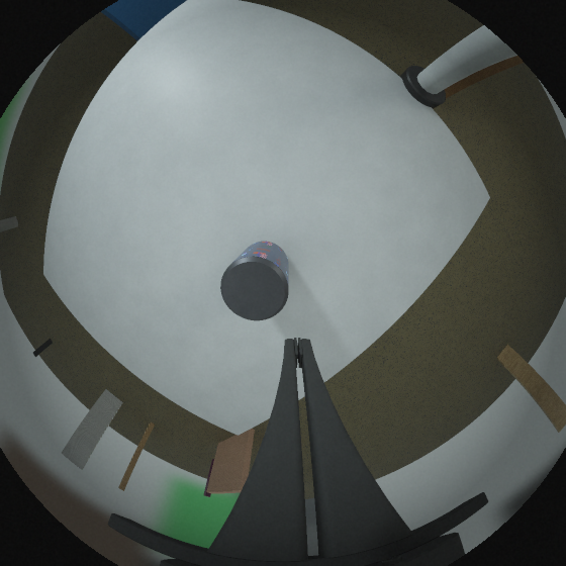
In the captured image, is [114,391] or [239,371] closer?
[239,371]

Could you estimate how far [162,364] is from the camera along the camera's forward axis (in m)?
0.41

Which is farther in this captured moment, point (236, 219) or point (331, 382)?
point (331, 382)

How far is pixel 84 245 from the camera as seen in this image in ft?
0.99

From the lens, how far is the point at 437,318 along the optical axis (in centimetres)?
108.3

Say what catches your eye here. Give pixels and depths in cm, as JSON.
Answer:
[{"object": "can", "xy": [257, 282], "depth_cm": 20.6}]

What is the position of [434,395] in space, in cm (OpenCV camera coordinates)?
(149.0, 111.1, 139.8)

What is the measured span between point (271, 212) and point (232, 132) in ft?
0.47

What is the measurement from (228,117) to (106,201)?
0.28m

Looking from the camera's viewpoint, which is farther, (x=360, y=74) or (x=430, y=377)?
(x=430, y=377)

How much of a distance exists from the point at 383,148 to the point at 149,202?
1.294ft

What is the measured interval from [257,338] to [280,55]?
51.2 cm

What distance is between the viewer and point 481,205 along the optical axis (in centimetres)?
25.3

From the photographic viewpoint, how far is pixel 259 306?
216mm

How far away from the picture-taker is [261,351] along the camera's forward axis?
37.4 centimetres

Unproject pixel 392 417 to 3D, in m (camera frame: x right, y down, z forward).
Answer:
(1.078, 1.326, 1.489)

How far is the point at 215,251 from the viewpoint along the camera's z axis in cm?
30.7

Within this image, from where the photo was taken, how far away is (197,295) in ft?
1.10
